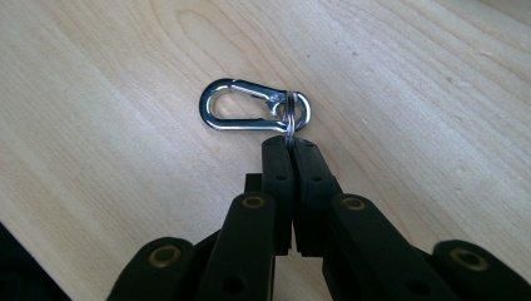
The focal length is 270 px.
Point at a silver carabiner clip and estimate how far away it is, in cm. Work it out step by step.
Pixel: (277, 97)
Edges: (201, 101), (310, 115)
Apparent span = sqrt((310 - 201)**2 + (115 - 101)**2) = 110 px
Physical span ~ 4.9 cm
Depth = focal length * physical span / apparent span = 270 * 4.9 / 110 = 12.0 cm
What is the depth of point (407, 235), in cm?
11.6
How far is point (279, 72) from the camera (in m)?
0.120
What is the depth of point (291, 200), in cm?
7.7
